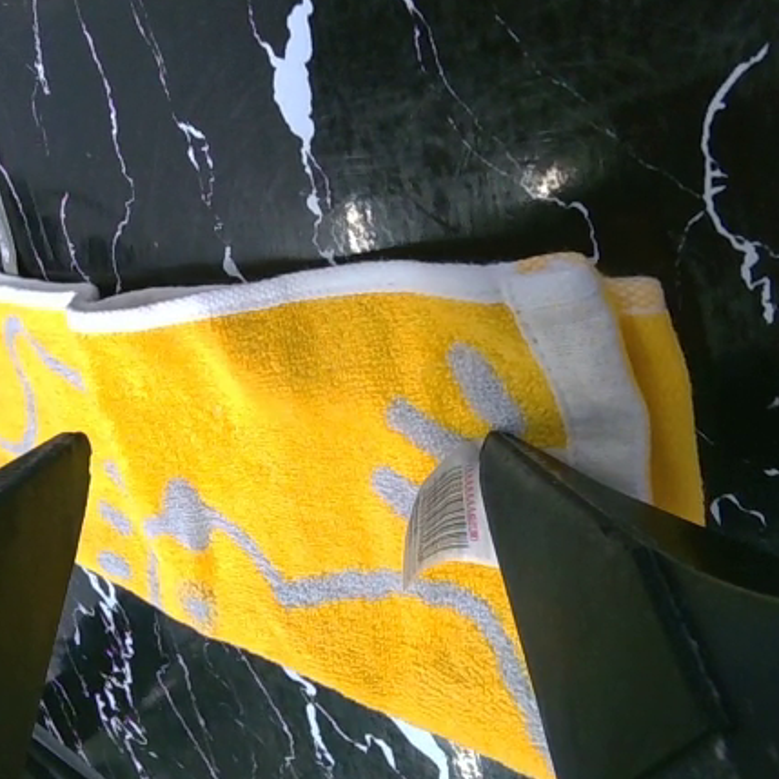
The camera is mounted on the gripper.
[request] What lateral correction lines the TCP up with the small printed label at column 449, row 518? [centimeters] A rough figure will do. Return JSON. Use signs: + is right.
[reply] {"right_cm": 3}
[request] Give me the range from the camera to the small printed label at column 449, row 518. [centimeters] A rough figure will do. Return JSON.
[reply] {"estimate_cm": 15}
[request] Current distance from fingertips to the towel at column 267, row 420? [centimeters] A rough figure will do. Return JSON.
[reply] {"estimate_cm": 3}
